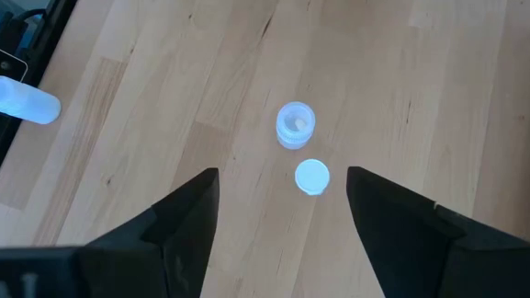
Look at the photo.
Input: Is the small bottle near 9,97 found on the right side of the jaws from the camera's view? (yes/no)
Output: no
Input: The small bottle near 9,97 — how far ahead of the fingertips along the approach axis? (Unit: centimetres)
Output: 16.9
